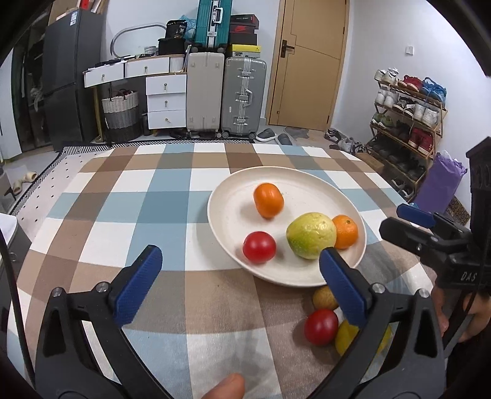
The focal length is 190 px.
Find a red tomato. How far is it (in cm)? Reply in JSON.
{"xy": [259, 247], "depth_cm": 16.7}
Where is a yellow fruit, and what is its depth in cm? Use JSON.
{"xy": [345, 337], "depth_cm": 9.4}
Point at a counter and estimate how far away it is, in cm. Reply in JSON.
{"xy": [160, 196], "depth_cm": 25.3}
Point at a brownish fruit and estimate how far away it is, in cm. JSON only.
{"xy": [323, 297], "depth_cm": 13.2}
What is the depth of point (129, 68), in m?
1.199
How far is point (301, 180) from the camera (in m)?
0.292
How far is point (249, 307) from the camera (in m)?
0.145
